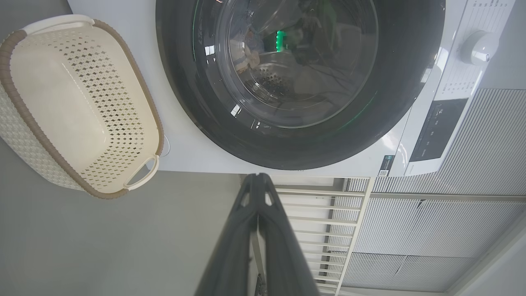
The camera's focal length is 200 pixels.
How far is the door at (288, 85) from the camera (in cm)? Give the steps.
Real size ≈ 45.4 cm
Edges: (170, 85), (421, 85)
Size in the image = 421 - 170 = 251 px
Distance from the camera = focal length * real size / size in the image = 200 * 45.4 / 251 = 36.2 cm
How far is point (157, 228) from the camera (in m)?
0.654
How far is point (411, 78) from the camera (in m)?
0.331
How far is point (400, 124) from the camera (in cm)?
39.8
